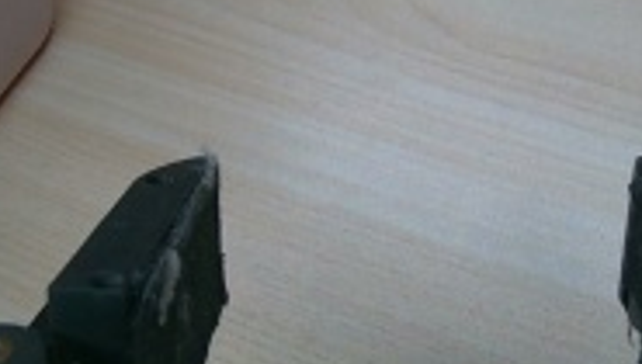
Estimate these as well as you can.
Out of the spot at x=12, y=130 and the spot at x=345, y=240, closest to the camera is the spot at x=345, y=240.
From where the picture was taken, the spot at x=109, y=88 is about 7.5 inches away.
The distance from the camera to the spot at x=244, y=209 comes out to 6.5 inches.
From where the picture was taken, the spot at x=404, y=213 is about 6.2 inches away.
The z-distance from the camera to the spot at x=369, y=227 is 6.2 inches.
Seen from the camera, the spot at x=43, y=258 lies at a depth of 6.7 inches.
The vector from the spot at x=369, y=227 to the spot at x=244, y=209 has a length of 1.1 inches.
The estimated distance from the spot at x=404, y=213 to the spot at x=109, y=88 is 3.3 inches.
